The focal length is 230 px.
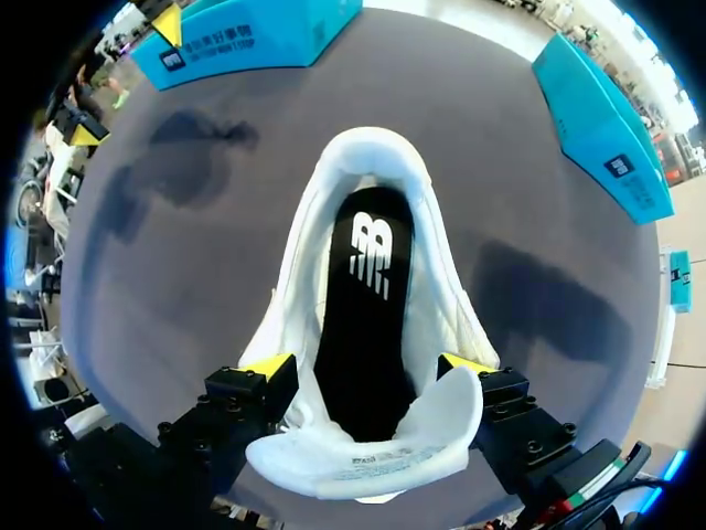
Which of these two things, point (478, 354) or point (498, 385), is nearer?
point (498, 385)

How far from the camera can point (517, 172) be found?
227mm

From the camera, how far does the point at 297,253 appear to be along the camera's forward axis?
0.376 feet

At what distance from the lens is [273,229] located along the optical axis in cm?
20.1

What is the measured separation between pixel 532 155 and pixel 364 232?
0.908 feet

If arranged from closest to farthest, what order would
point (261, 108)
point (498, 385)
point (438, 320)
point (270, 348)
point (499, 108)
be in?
point (498, 385) → point (270, 348) → point (438, 320) → point (261, 108) → point (499, 108)

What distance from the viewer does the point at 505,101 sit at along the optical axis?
24.2 centimetres

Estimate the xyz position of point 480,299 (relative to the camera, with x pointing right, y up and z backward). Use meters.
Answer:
(0.110, -0.028, -0.209)

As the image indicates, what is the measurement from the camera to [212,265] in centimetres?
19.4

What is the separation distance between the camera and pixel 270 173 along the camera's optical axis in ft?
0.676

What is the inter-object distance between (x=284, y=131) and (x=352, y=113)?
3.13 inches

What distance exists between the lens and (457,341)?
0.347ft

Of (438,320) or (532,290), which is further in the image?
(532,290)

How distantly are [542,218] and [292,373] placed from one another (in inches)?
11.94

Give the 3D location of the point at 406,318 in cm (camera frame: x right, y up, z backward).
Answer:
(2.6, -3.2, -15.4)

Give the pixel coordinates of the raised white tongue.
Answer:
[364,457]

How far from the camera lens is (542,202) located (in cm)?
22.7

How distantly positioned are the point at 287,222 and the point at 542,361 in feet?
1.066
